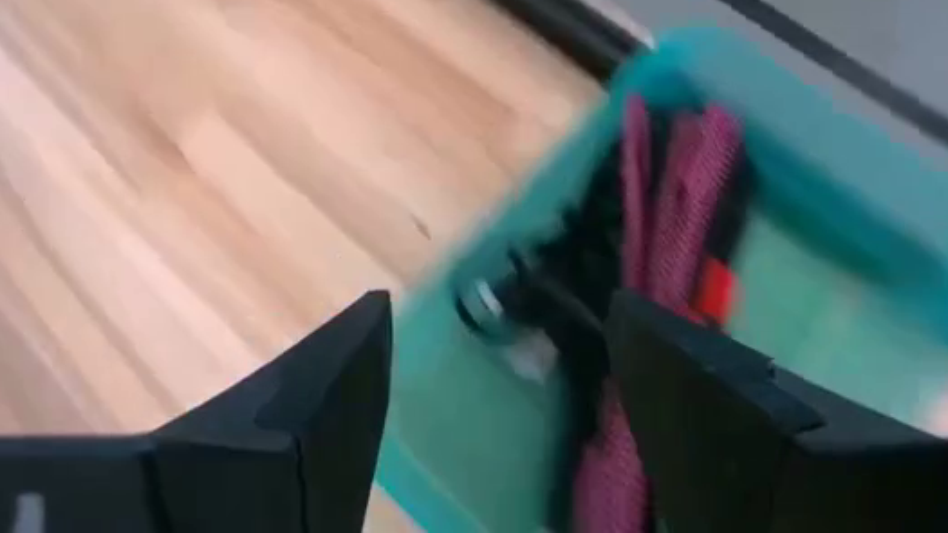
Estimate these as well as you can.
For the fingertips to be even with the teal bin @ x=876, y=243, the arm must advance 114 mm.
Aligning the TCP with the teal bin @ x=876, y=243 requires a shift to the right.
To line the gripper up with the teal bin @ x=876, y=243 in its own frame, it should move 156 mm to the right and 36 mm down.
